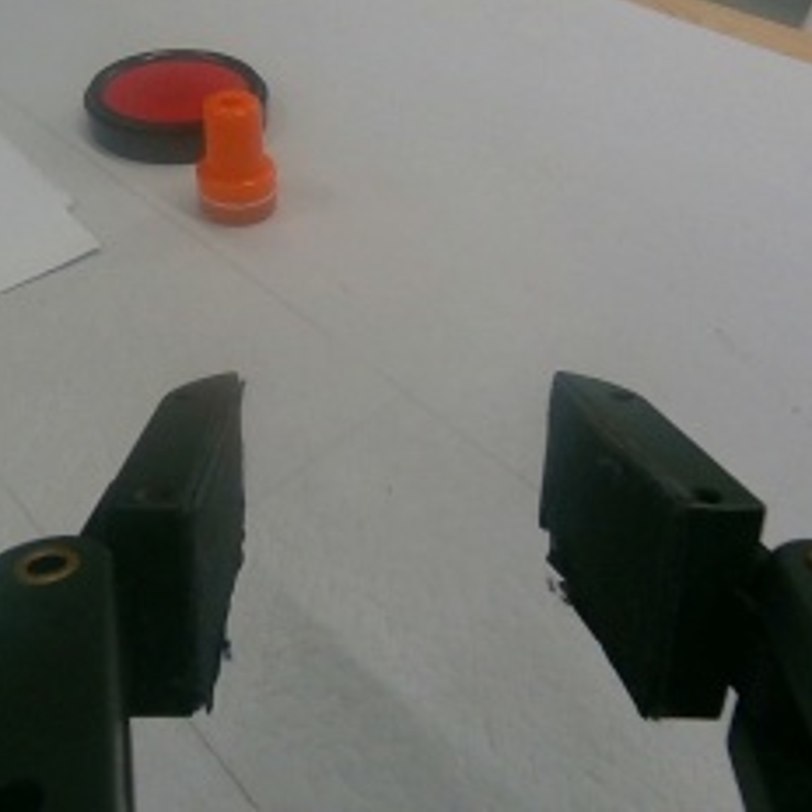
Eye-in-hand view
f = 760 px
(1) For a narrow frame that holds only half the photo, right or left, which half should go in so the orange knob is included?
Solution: left
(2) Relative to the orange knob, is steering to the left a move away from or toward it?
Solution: toward
